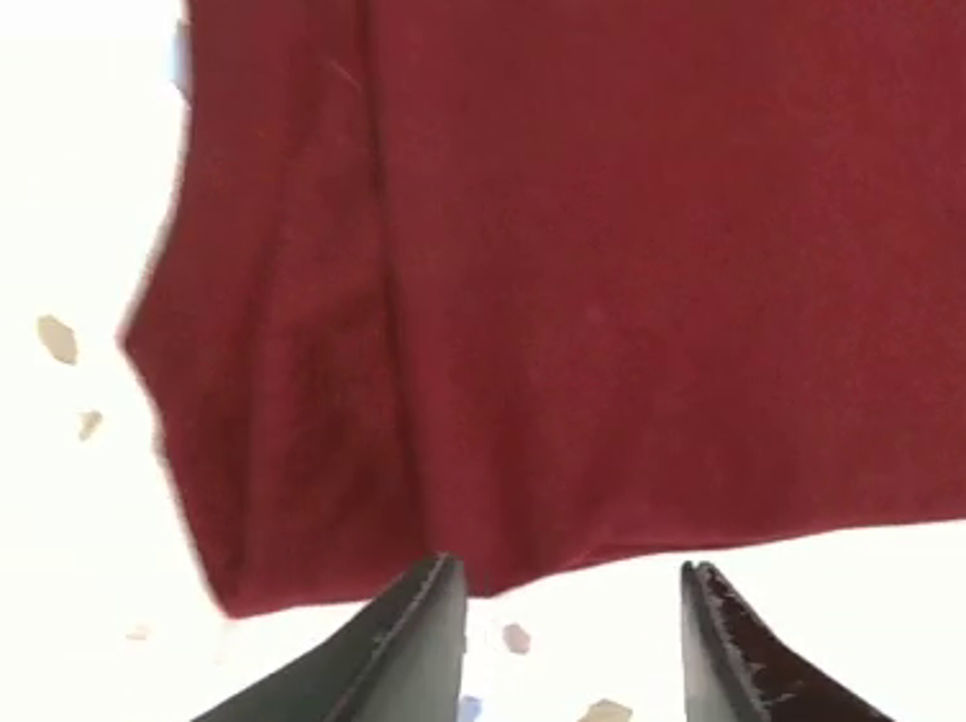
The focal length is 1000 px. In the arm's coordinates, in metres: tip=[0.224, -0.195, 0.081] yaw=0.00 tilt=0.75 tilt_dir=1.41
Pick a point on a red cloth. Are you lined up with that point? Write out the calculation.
Red cloth: pixel (690, 170)
Spot straight below the gripper: (535, 502)
Offset right in the image ≈ 0.031 m
Offset up in the image ≈ 0.068 m
Image right, in the arm's axes = (cos(yaw), sin(yaw)) = (cos(0.00), sin(0.00)) = (1.000, 0.000)
Image up, in the arm's axes = (-sin(yaw), cos(yaw)) = (0.000, 1.000)
Move = offset right × image right + offset up × image up = 0.031 × (1.000, 0.000) + 0.068 × (0.000, 1.000) = (0.031, 0.068) m
Goal = tip + move = (0.224, -0.195) + (0.031, 0.068) = (0.255, -0.127) m
Distance to move = √(0.031² + 0.068²) = 0.075 m
Lined up (within 0.02 m)? 0.075 ≥ 0.02, so no
